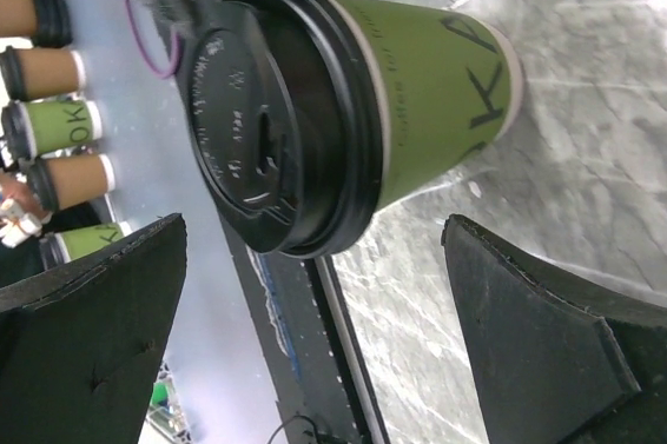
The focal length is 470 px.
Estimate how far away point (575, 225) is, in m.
0.192
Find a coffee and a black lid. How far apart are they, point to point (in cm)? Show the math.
Coffee: at (38, 128), depth ≈ 65.5 cm
Black lid: at (284, 108), depth ≈ 11.7 cm
Offset in the image plane ≈ 40.9 cm
Depth offset = 65.5 - 11.7 = 53.8 cm
Distance = sqrt(offset in the image plane^2 + depth offset^2) = sqrt(40.9^2 + 53.8^2) = 67.6 cm
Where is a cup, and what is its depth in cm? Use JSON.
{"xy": [376, 94], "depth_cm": 12.2}
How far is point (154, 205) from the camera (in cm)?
60.2
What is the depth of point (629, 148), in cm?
17.0
